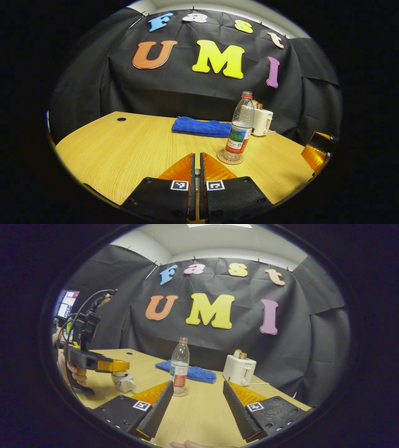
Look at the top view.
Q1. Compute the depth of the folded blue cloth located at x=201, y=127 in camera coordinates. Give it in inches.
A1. 18.0 inches.

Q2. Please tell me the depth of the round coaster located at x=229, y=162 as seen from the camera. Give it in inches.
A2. 9.6 inches.

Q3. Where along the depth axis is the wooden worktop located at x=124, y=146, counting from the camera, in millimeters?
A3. 228 millimeters.

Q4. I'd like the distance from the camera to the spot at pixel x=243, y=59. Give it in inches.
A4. 22.1 inches.

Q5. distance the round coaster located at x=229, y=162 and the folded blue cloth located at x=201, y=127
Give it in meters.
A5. 0.243 meters.

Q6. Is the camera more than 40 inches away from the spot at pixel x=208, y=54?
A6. No.

